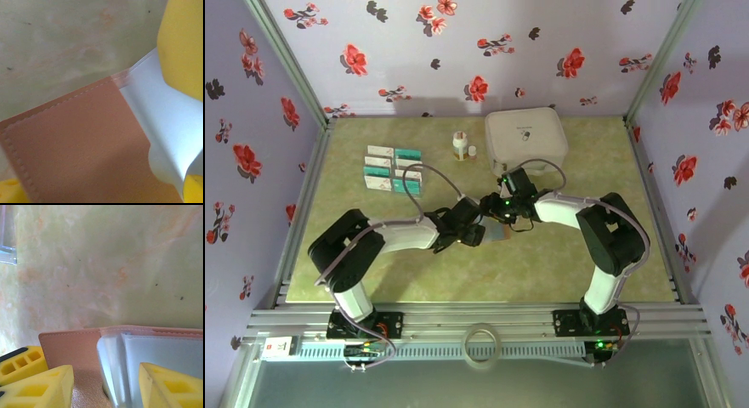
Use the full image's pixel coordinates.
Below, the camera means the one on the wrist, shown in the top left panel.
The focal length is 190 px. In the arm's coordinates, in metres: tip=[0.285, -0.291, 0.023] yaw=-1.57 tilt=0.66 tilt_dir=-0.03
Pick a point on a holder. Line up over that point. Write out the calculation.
Holder: at (87, 162)
Where the gripper would land: (112, 172)
Gap right in the picture ≈ -0.011 m
Gap up in the picture ≈ 0.006 m
Picture right, in the arm's axes = (cos(yaw), sin(yaw)) = (cos(-1.57), sin(-1.57)) = (0.001, -1.000)
Picture up, in the arm's axes = (-sin(yaw), cos(yaw)) = (1.000, 0.001)
Move = gap right × picture right + gap up × picture up = -0.011 × (0.001, -1.000) + 0.006 × (1.000, 0.001) = (0.006, 0.011) m
Target = tip + move = (0.285, -0.291) + (0.006, 0.011) = (0.291, -0.280) m
Distance to move = √(0.006² + 0.011²) = 0.013 m
Lined up already (within 0.02 m)? 0.013 < 0.02, so yes
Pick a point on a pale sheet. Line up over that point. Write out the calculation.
Pale sheet: at (172, 123)
Where the gripper would land: (112, 172)
Gap right in the picture ≈ 0.032 m
Gap up in the picture ≈ 0.025 m
Picture right, in the arm's axes = (cos(yaw), sin(yaw)) = (cos(-1.57), sin(-1.57)) = (0.001, -1.000)
Picture up, in the arm's axes = (-sin(yaw), cos(yaw)) = (1.000, 0.001)
Move = gap right × picture right + gap up × picture up = 0.032 × (0.001, -1.000) + 0.025 × (1.000, 0.001) = (0.025, -0.032) m
Target = tip + move = (0.285, -0.291) + (0.025, -0.032) = (0.310, -0.323) m
Distance to move = √(0.025² + (-0.032)²) = 0.041 m
Lined up already (within 0.02 m)? 0.041 ≥ 0.02, so no
